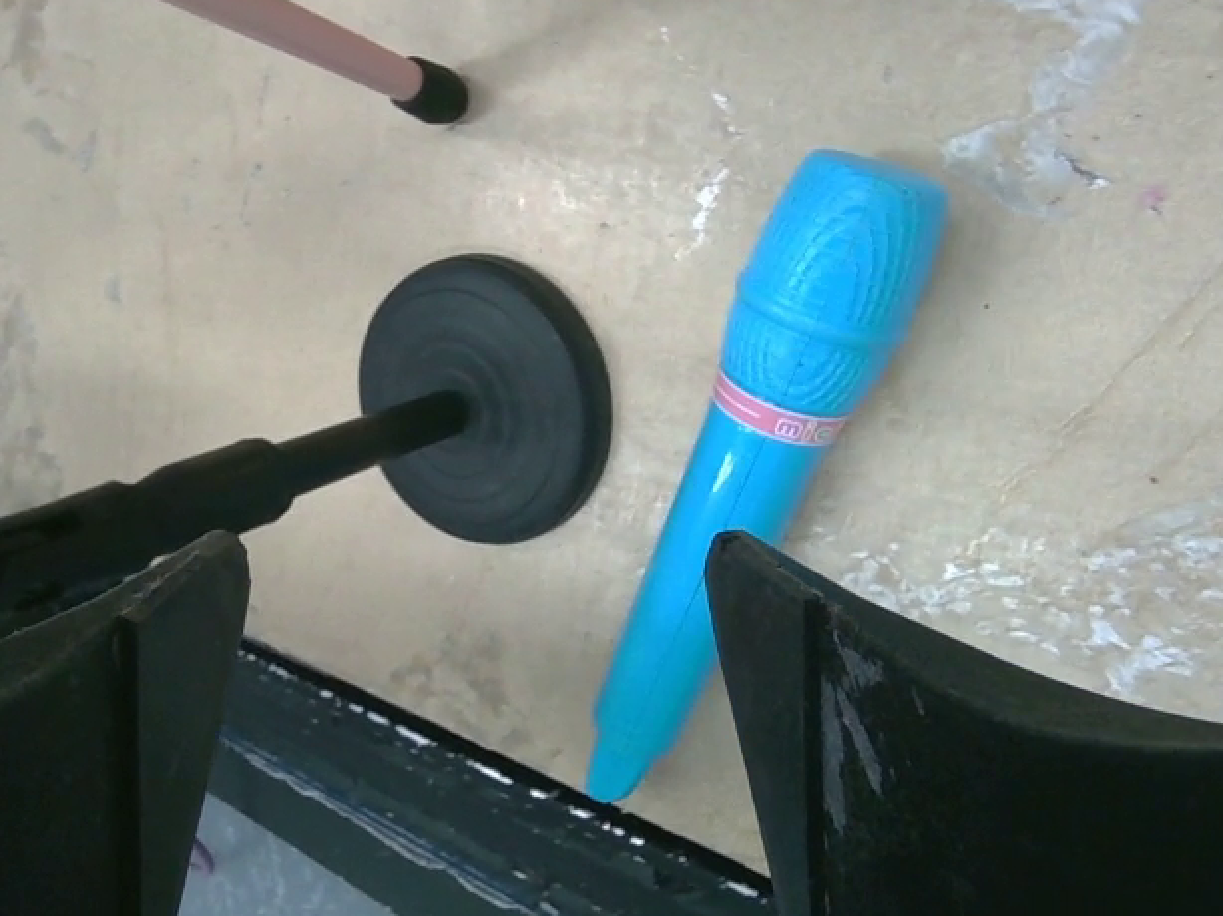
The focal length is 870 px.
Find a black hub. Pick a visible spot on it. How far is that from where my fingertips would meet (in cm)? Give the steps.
Where the fingertips would meet: pixel (476, 546), depth ≈ 15.0 cm
Black hub: pixel (479, 333), depth ≈ 30.8 cm
Ahead = object depth − fingertip depth = 30.8 − 15.0 = 15.8 cm
Right of the fingertips ≈ -0.1 cm
Down from the fingertips ≈ -5.9 cm
Total distance = √(ahead² + right² + down²) = √(15.8² + (-0.1)² + (-5.9)²) = 16.9 cm
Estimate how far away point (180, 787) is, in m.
0.117
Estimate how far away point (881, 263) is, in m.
0.206
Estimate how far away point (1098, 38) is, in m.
0.200
